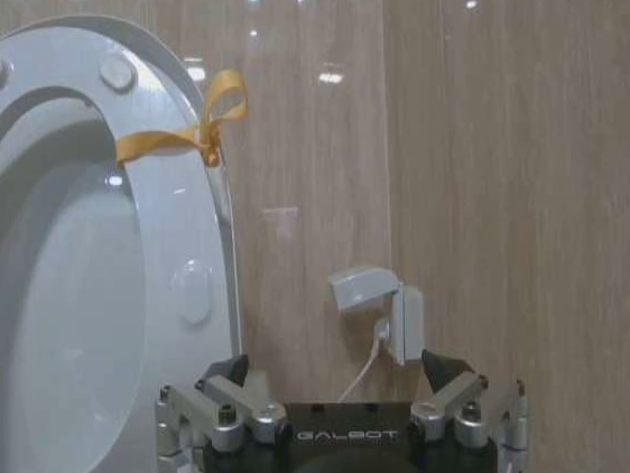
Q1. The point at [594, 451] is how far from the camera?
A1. 285 millimeters

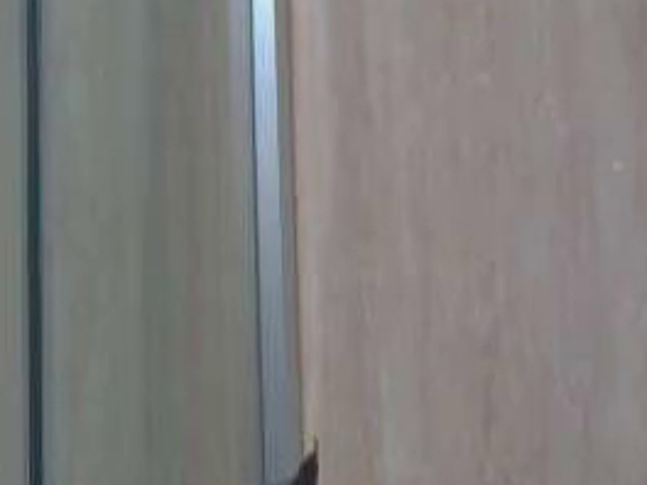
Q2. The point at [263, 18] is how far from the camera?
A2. 805 millimeters

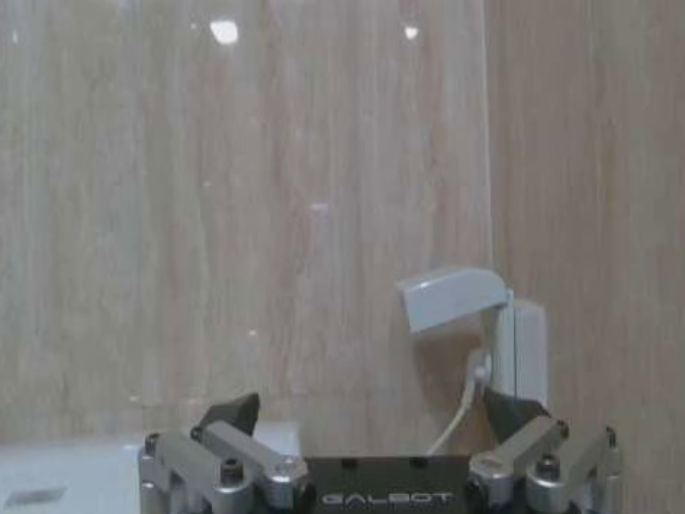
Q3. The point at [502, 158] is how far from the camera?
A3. 596 millimeters

